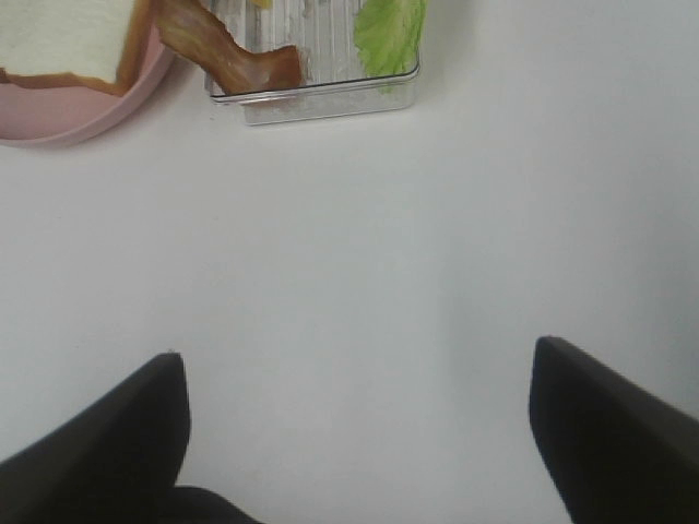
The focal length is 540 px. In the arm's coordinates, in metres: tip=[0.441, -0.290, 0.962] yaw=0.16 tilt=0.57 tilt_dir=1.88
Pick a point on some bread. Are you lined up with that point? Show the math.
Bread: pixel (57, 43)
Where the gripper would land: (375, 365)
Gap right in the image ≈ -0.215 m
Gap up in the image ≈ 0.217 m
Image right, in the arm's axes = (cos(yaw), sin(yaw)) = (cos(0.16), sin(0.16)) = (0.987, 0.159)
Image up, in the arm's axes = (-sin(yaw), cos(yaw)) = (-0.159, 0.987)
Move = gap right · image right + gap up · image up = -0.215 · (0.987, 0.159) + 0.217 · (-0.159, 0.987) = (-0.247, 0.180) m
Target = tip + move = (0.441, -0.290) + (-0.247, 0.180) = (0.194, -0.110) m
Distance to move = √((-0.247)² + 0.180²) = 0.306 m
Lined up (within 0.02 m)? 0.306 ≥ 0.02, so no
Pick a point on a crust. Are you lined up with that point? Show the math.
Crust: pixel (139, 26)
Where the gripper would land: (375, 365)
Gap right in the image ≈ -0.161 m
Gap up in the image ≈ 0.231 m
Image right, in the arm's axes = (cos(yaw), sin(yaw)) = (cos(0.16), sin(0.16)) = (0.987, 0.159)
Image up, in the arm's axes = (-sin(yaw), cos(yaw)) = (-0.159, 0.987)
Move = gap right · image right + gap up · image up = -0.161 · (0.987, 0.159) + 0.231 · (-0.159, 0.987) = (-0.196, 0.202) m
Target = tip + move = (0.441, -0.290) + (-0.196, 0.202) = (0.245, -0.088) m
Distance to move = √((-0.196)² + 0.202²) = 0.281 m
Lined up (within 0.02 m)? 0.281 ≥ 0.02, so no
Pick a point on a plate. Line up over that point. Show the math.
Plate: pixel (59, 115)
Where the gripper would land: (375, 365)
Gap right in the image ≈ -0.219 m
Gap up in the image ≈ 0.172 m
Image right, in the arm's axes = (cos(yaw), sin(yaw)) = (cos(0.16), sin(0.16)) = (0.987, 0.159)
Image up, in the arm's axes = (-sin(yaw), cos(yaw)) = (-0.159, 0.987)
Move = gap right · image right + gap up · image up = -0.219 · (0.987, 0.159) + 0.172 · (-0.159, 0.987) = (-0.244, 0.135) m
Target = tip + move = (0.441, -0.290) + (-0.244, 0.135) = (0.197, -0.155) m
Distance to move = √((-0.244)² + 0.135²) = 0.279 m
Lined up before moving (within 0.02 m)? 0.279 ≥ 0.02, so no
